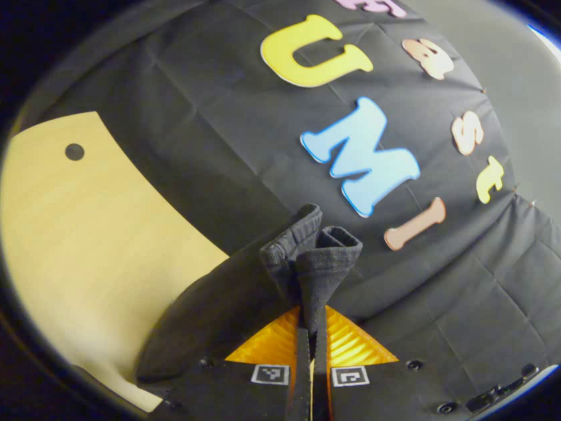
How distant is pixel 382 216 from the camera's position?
0.788 m

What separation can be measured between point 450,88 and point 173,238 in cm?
130.4

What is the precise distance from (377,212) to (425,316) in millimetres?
657

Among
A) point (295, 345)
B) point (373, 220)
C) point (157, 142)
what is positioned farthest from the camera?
point (373, 220)

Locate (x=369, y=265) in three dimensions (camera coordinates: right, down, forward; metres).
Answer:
(0.383, 0.273, 0.830)

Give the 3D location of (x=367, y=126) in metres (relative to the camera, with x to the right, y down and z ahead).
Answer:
(0.317, -0.363, 0.689)

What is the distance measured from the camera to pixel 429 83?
61.1 centimetres

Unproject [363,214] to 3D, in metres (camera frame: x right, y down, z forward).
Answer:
(0.329, 0.018, 0.788)

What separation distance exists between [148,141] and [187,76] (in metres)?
0.276

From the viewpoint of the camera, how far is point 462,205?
738 millimetres

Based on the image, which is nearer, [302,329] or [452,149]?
[302,329]

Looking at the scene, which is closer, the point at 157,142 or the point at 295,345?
the point at 295,345

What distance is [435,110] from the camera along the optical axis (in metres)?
0.650

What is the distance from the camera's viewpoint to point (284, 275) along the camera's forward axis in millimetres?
108

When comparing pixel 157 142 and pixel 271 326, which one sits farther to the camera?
pixel 157 142

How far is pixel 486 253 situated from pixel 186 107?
1475mm

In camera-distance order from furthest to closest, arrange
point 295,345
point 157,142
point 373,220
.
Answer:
point 373,220 > point 157,142 > point 295,345

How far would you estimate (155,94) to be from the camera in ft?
1.716

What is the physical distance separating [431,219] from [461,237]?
0.248 metres

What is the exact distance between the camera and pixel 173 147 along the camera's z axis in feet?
1.929

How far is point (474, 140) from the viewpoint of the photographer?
26.15 inches

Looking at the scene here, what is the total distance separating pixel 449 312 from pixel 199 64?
5.251 feet

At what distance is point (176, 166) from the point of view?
609 millimetres
